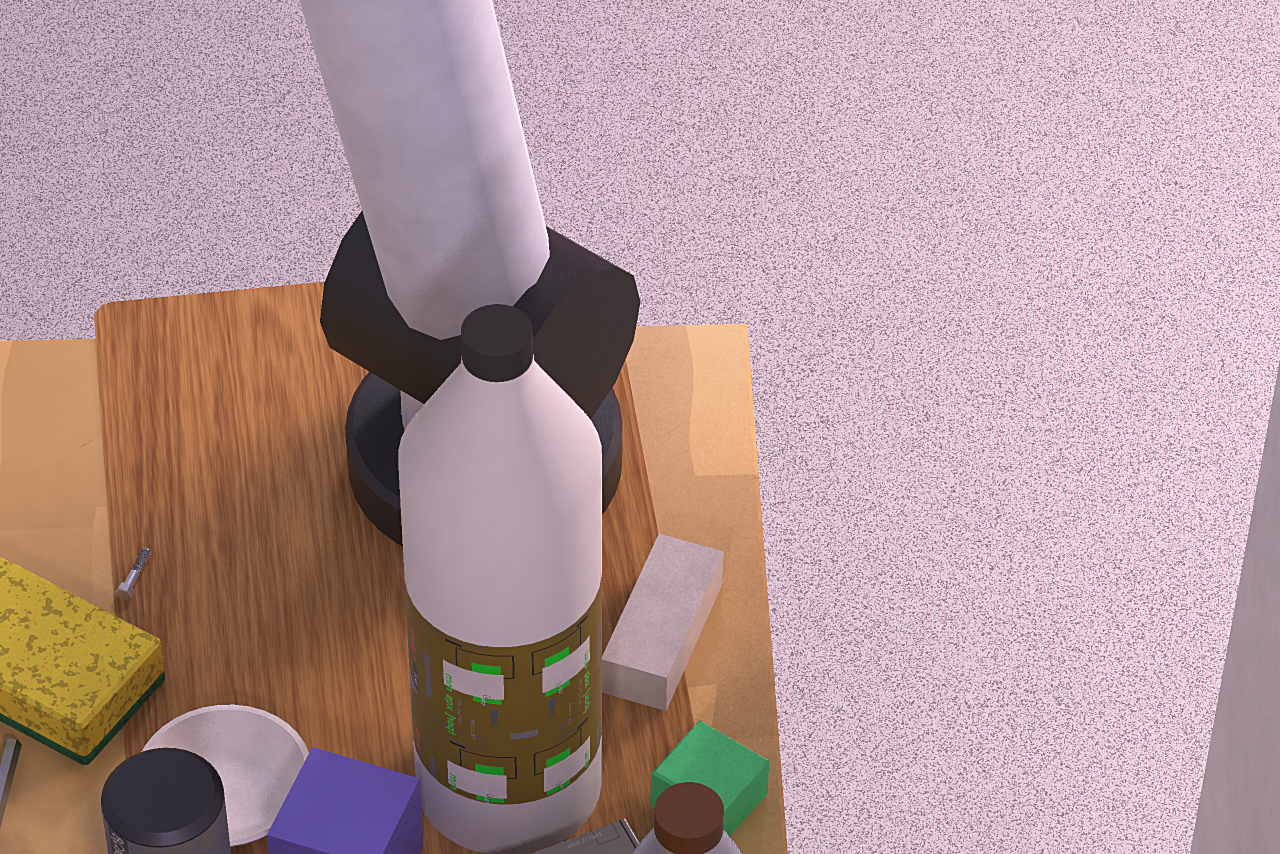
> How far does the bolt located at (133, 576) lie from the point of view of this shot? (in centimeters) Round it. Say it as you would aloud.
two hundred one centimetres
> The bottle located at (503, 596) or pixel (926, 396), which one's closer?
the bottle located at (503, 596)
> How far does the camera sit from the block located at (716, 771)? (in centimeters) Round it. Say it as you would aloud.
one hundred ninety-one centimetres
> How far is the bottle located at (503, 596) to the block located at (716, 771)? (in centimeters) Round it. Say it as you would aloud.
nineteen centimetres
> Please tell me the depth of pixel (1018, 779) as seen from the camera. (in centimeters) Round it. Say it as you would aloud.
two hundred eighty-four centimetres
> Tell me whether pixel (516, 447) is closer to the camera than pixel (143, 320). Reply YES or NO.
YES
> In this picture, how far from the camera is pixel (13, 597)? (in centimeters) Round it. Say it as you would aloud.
one hundred ninety-seven centimetres
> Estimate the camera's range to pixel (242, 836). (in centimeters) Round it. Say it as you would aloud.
one hundred ninety-one centimetres
